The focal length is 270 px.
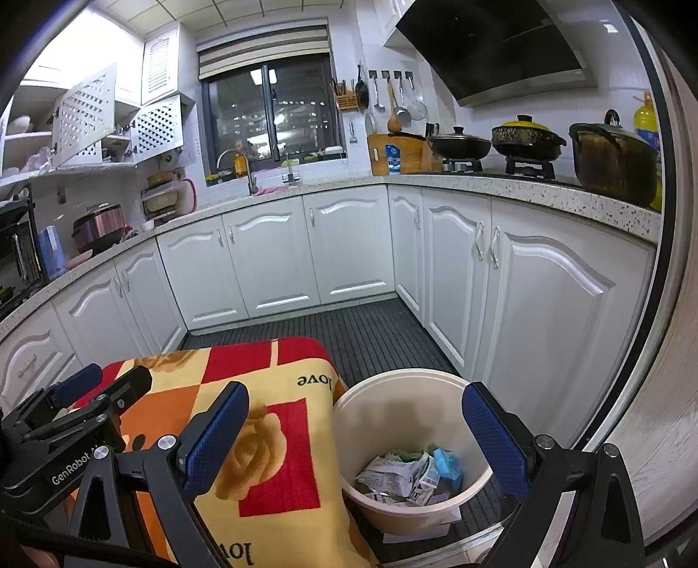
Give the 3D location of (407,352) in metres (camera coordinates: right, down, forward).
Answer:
(0.256, 0.192, 1.210)

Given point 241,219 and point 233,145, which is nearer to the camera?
point 241,219

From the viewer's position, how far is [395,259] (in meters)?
1.551

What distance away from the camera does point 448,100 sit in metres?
1.252

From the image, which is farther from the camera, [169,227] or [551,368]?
[169,227]

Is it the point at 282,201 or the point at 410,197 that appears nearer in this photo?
the point at 410,197

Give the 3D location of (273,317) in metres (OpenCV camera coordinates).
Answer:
(-0.480, 0.040, 1.620)

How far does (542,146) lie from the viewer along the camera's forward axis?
1.794 feet

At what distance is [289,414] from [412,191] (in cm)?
103.0

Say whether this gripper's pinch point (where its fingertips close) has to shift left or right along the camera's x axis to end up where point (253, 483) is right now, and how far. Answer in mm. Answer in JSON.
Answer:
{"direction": "left", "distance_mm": 106}

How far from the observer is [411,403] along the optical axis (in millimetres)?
477

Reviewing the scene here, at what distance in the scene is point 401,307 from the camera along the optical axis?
5.256 ft

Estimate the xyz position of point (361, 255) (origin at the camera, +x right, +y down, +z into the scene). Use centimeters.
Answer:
(6.1, -32.1, 153.9)

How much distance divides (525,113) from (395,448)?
1.407 metres

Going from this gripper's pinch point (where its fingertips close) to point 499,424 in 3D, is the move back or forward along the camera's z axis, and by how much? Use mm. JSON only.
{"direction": "back", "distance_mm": 51}

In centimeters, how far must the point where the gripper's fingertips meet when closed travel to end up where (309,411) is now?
22.3

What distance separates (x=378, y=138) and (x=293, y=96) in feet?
2.898

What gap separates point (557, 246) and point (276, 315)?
150.3 centimetres

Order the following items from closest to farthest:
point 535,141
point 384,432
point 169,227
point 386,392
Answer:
point 386,392
point 384,432
point 535,141
point 169,227

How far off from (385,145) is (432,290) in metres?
0.991

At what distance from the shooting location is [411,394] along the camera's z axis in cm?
47.0

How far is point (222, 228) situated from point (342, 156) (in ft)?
3.414

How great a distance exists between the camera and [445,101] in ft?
4.121

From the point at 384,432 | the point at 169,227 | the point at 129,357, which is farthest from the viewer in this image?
the point at 169,227

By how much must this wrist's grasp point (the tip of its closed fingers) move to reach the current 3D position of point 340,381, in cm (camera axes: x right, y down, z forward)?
(-2.1, 8.4, 32.2)

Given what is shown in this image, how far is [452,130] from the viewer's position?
4.417 feet

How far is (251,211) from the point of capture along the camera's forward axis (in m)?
1.311
